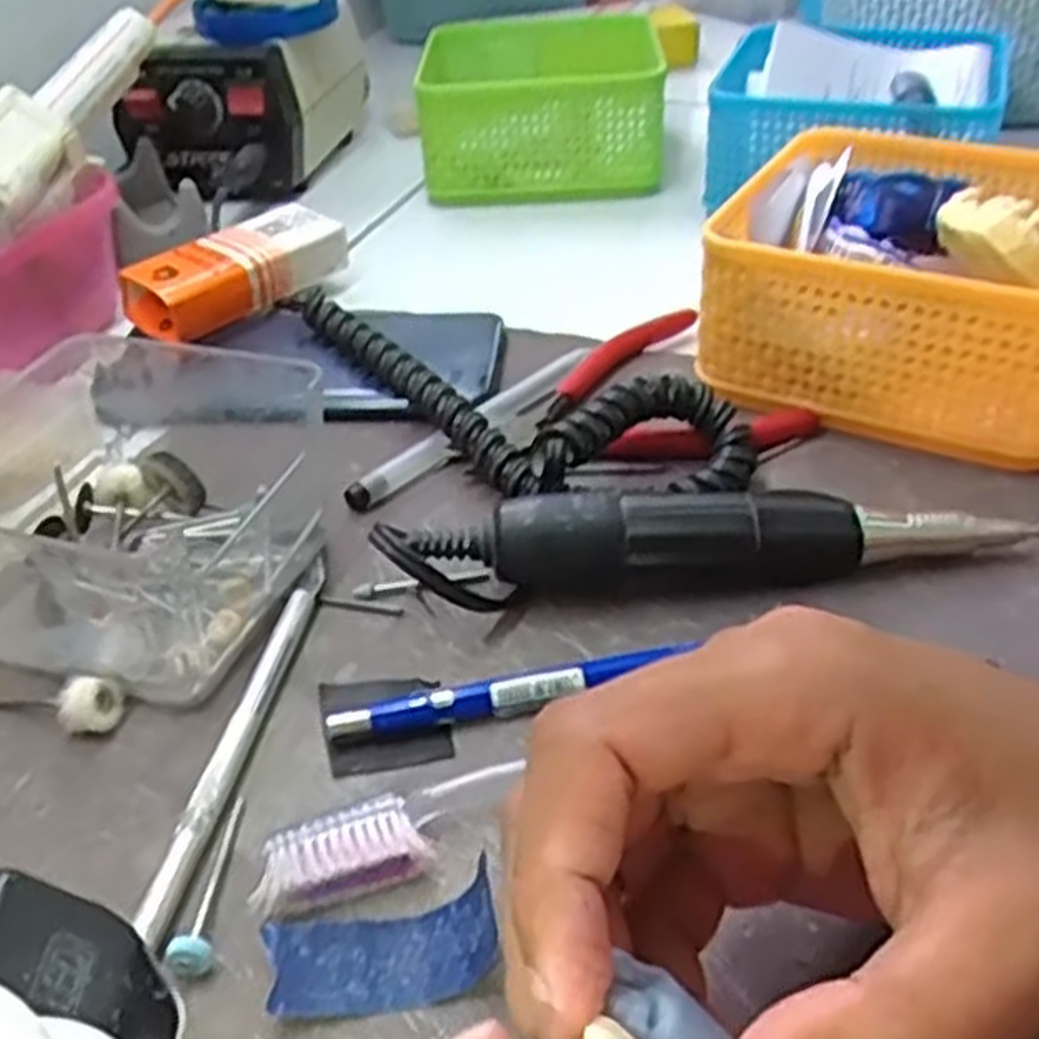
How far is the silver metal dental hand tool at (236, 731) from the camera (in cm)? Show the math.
Edge pixels: (318, 557), (143, 943)
Physical size parallel to the image plane ≈ 11.3 cm
Size in the image = √((318 − 143)² + (943 − 557)²) = 424 px
Focal length ≈ 1110 px
Depth = focal length × physical size / size in the image = 1110 × 11.3 / 424 = 29.6 cm
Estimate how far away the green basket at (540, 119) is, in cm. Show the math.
Edge pixels: (415, 108), (663, 108)
Physical size parallel to the image plane ≈ 13.8 cm
Size in the image = 663 − 415 = 248 px
Depth = focal length × physical size / size in the image = 1110 × 13.8 / 248 = 61.8 cm
